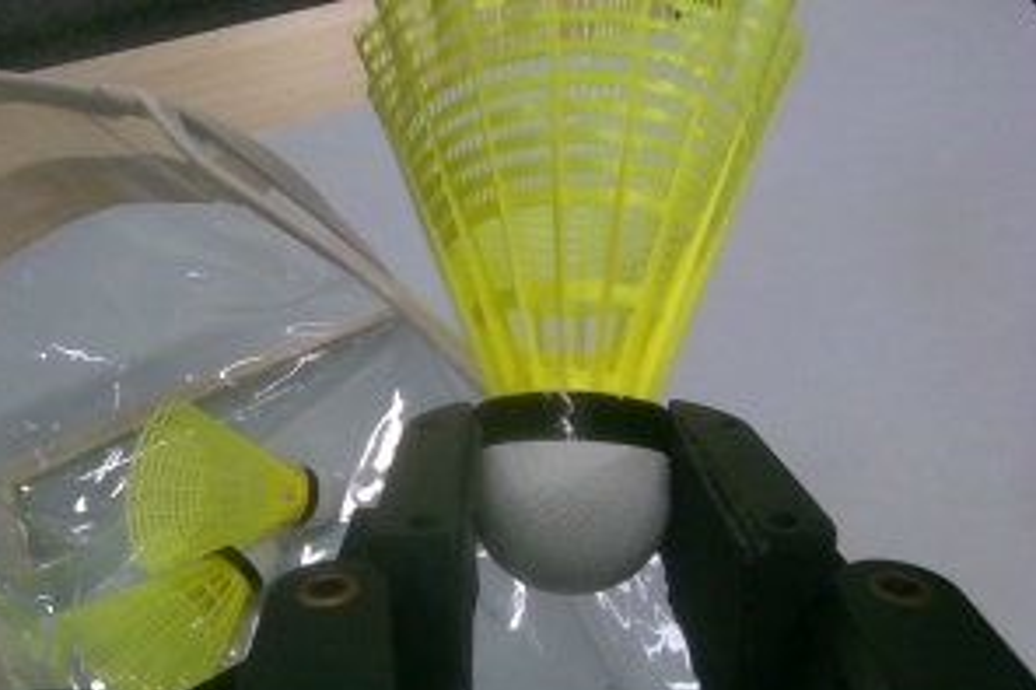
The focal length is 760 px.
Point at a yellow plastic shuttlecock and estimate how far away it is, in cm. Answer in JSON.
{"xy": [215, 492], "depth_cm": 30.2}
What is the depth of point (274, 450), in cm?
35.1
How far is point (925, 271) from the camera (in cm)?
46.1
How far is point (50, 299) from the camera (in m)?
0.36
